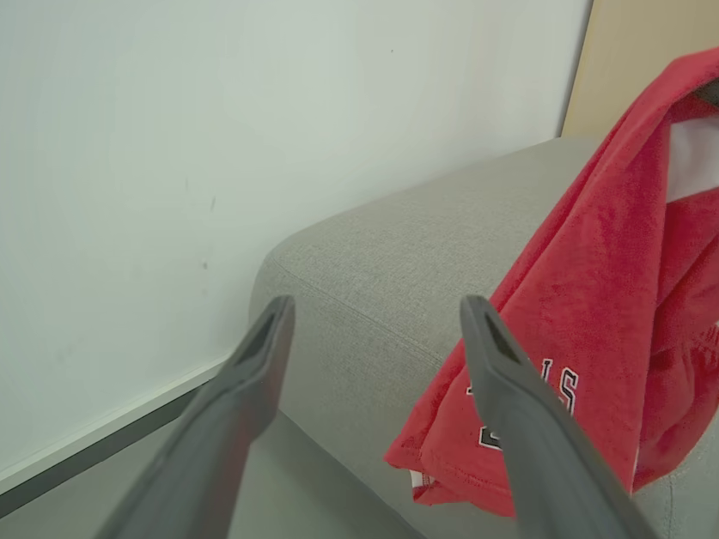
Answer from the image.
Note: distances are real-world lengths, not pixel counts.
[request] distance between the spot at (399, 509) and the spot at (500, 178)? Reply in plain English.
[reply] About 57.5 centimeters, straight-line.
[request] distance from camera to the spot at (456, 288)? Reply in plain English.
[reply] Somewhere near 45.5 centimeters.
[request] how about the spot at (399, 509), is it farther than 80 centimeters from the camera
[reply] No.
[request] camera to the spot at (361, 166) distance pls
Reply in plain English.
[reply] It's roughly 82.9 centimeters from the lens.
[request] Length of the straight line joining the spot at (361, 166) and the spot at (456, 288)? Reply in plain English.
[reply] approx 44.6 centimeters
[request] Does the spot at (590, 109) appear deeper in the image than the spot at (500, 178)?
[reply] Yes.
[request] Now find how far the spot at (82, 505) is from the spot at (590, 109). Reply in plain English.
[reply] Straight line: 153.4 centimeters.
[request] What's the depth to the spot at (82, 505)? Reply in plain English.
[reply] I'd say 55.2 centimeters.
